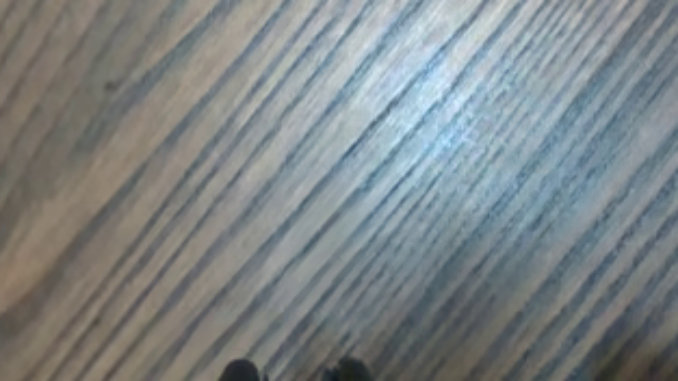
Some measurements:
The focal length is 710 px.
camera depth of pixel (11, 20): 15.0 centimeters.
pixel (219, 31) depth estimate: 14.0 centimeters.
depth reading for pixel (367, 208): 12.9 centimeters.
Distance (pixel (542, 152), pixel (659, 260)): 2.5 centimeters.
